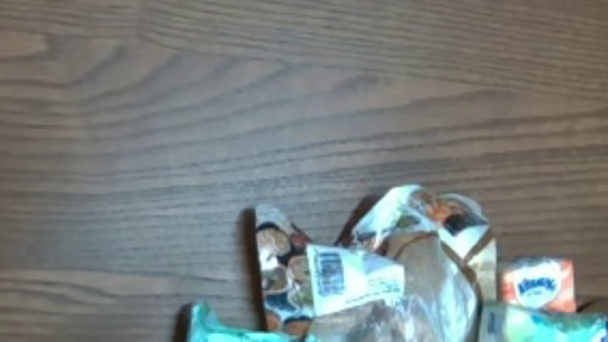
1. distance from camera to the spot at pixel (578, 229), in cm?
45.4
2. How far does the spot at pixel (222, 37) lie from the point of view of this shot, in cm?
39.9
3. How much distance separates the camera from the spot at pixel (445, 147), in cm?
43.3
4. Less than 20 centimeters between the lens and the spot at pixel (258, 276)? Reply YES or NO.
NO
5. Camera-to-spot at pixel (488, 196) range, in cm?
43.8
